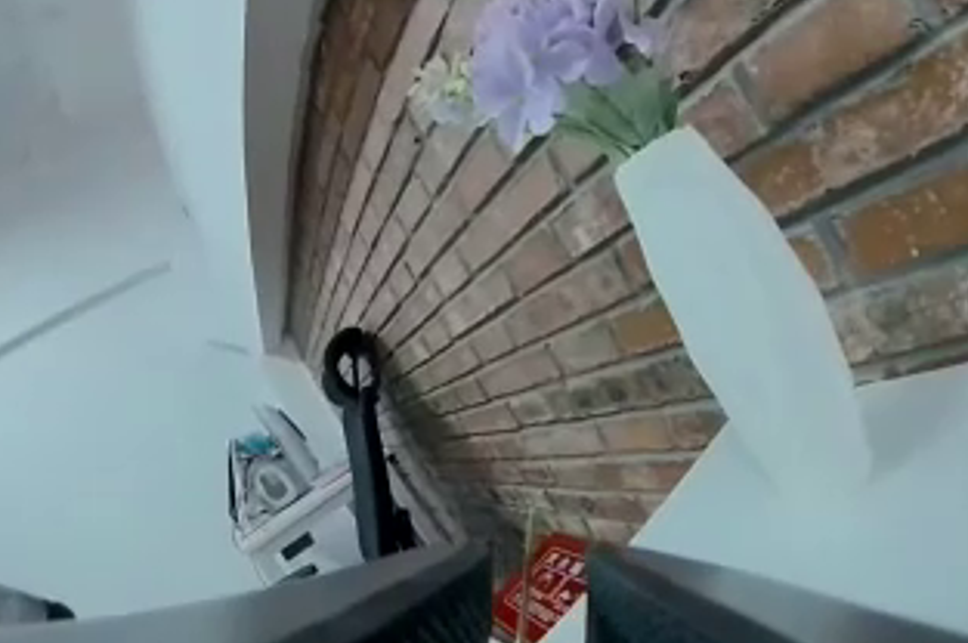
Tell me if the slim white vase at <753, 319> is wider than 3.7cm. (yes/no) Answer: yes
